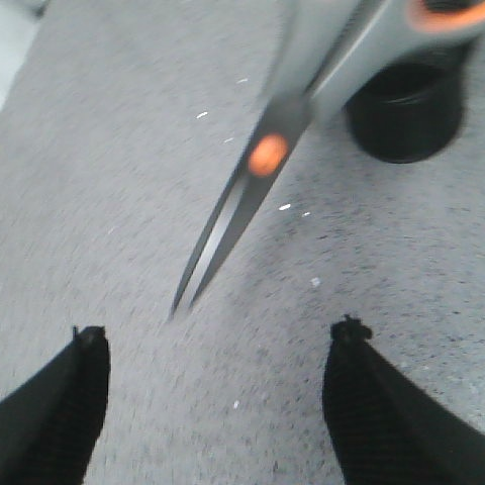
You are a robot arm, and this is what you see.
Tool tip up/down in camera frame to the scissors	up
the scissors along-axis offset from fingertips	5.5 centimeters
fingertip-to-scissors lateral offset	3.5 centimeters to the right
